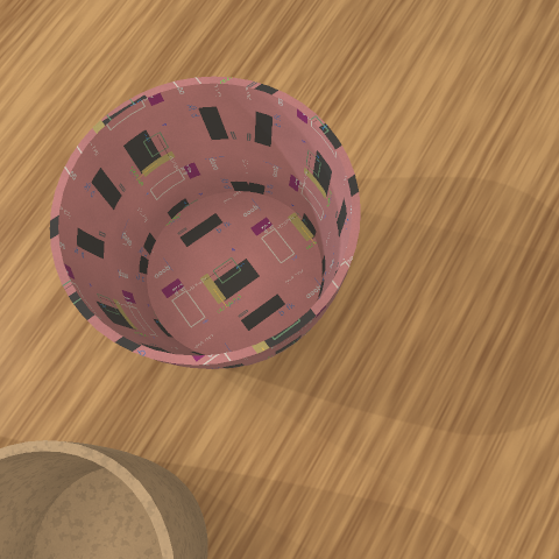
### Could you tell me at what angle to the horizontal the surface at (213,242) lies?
about 0 deg

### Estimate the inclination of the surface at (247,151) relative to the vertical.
about 10 deg

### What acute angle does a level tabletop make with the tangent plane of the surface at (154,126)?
about 84 deg

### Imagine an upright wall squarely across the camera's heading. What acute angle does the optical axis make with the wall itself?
about 17 deg

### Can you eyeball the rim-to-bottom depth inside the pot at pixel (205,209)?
about 8.1 cm

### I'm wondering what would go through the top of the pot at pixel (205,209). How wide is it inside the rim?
about 11.7 cm

